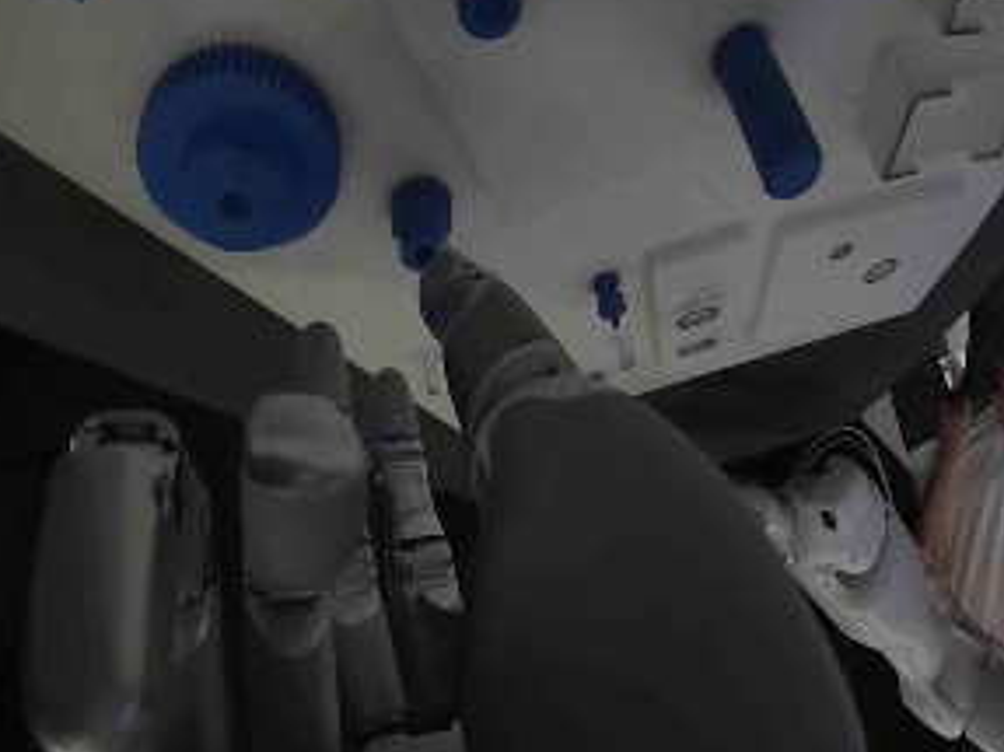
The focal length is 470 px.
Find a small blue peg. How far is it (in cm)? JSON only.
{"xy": [418, 211], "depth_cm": 14.6}
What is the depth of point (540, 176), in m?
0.143
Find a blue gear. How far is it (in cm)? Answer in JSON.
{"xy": [236, 145], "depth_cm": 10.0}
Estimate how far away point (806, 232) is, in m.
0.184
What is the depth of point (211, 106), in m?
0.095
